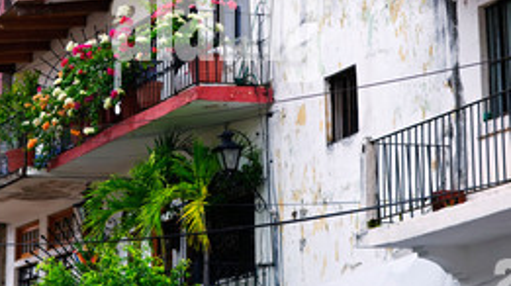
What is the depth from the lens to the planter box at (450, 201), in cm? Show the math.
Opposite edges: (431, 203), (466, 194)
Physical size across the view ≈ 34.3 cm
Apparent size = √((466 − 431)² + (203 − 194)²) = 36 px
Focal length ≈ 1500 px
Depth = focal length × physical size / apparent size = 1500 × 34.3 / 36 = 1429.2 cm
